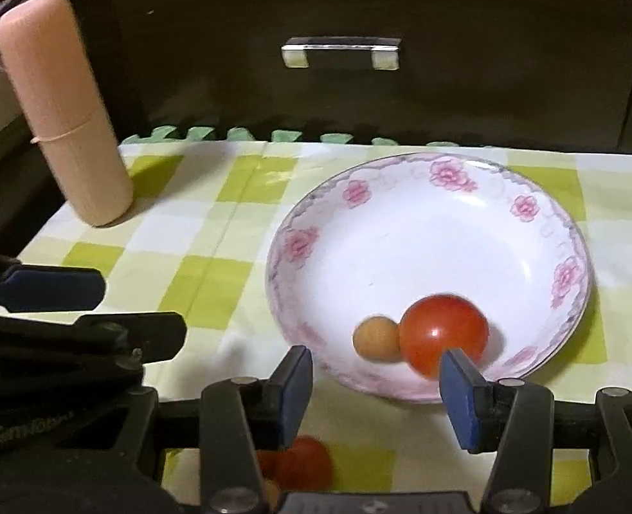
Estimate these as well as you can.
[request] Checking: how far is the point at (479, 165) from my camera right now?
[1] 30.1 cm
[2] 15.4 cm
[3] 7.9 cm
[4] 58.6 cm
[reply] [1]
[request] Looking at this photo, is the point at (310, 325) or the point at (134, 292) farther from where the picture was taken?
[1] the point at (310, 325)
[2] the point at (134, 292)
[reply] [2]
[request] the depth at the point at (288, 146)?
[1] 76.6 cm
[2] 39.8 cm
[3] 147.3 cm
[reply] [2]
[request] the depth at the point at (584, 104)?
[1] 30.6 cm
[2] 18.9 cm
[reply] [1]
[request] what depth is the point at (328, 232) at
[1] 108.0 cm
[2] 30.4 cm
[3] 57.3 cm
[reply] [2]
[request] What's the distance to the point at (384, 268) from the camera position?
[1] 51.9 cm
[2] 28.9 cm
[reply] [2]
